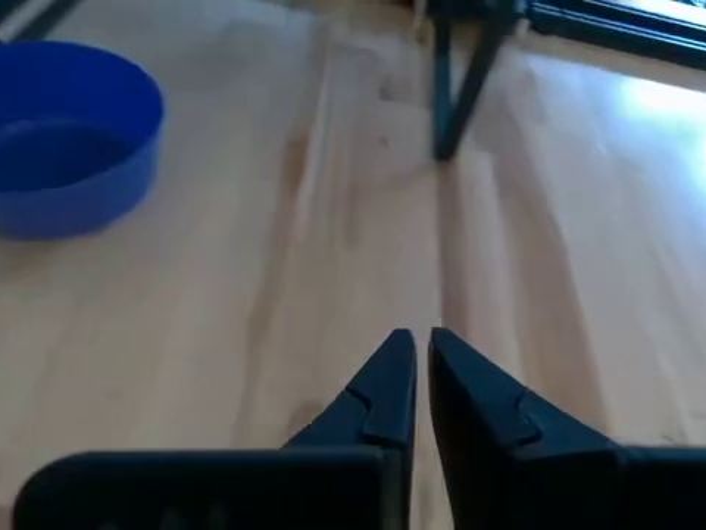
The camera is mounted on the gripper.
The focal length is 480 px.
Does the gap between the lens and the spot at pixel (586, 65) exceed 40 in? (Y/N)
N
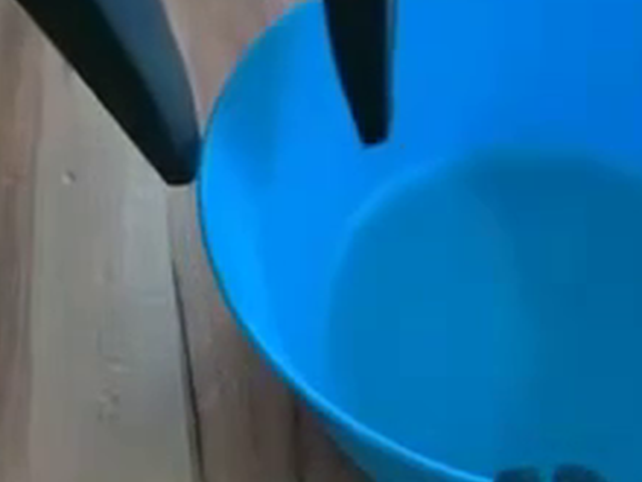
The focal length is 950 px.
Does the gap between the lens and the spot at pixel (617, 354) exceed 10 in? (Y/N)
N
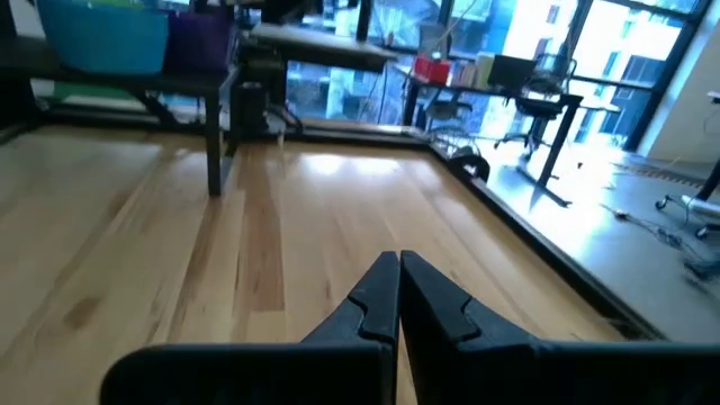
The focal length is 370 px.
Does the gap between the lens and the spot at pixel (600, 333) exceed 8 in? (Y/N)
Y
